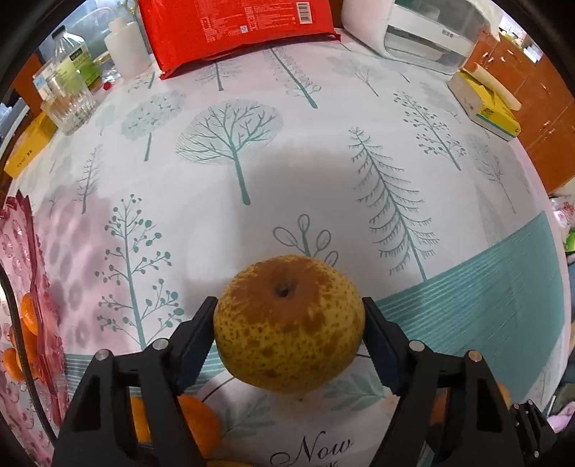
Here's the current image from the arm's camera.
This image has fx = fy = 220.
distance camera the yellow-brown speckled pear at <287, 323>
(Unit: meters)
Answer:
It's 0.075 meters away.
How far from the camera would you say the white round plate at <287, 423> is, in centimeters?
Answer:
Approximately 10.9 centimeters.
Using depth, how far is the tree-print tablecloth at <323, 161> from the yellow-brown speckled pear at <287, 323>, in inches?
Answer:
It comes to 5.3 inches.
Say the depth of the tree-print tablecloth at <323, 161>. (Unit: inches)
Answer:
Roughly 6.6 inches.
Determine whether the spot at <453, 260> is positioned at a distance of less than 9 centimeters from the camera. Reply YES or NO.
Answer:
NO.
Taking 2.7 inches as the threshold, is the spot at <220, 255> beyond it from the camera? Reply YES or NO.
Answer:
YES.
